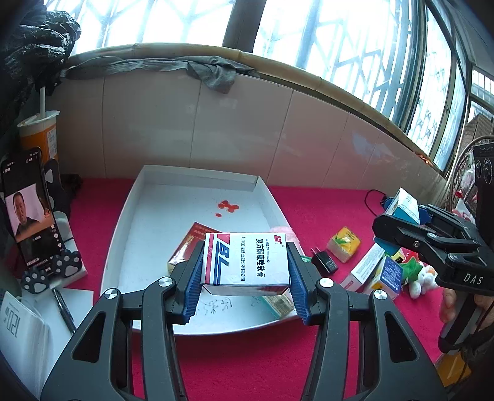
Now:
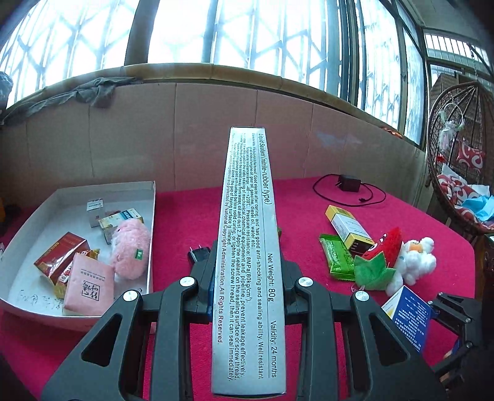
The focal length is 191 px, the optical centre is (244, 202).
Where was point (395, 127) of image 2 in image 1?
[427, 152]
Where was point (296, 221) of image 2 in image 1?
[360, 232]
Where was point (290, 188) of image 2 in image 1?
[350, 199]
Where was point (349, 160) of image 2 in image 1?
[389, 180]
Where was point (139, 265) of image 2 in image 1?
hidden
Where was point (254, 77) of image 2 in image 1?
[346, 97]
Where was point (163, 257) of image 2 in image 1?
hidden
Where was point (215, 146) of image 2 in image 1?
[307, 153]
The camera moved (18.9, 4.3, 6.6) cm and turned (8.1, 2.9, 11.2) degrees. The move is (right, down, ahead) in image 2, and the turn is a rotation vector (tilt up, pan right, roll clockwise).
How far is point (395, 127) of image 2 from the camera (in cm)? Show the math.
Match in image 1: (427, 152)
Lens distortion: too large to triangulate
Depth by eye ~ 111.9 cm
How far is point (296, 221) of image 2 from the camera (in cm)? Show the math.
Match in image 1: (360, 232)
Lens distortion: too large to triangulate
Depth by eye ~ 34.6 cm
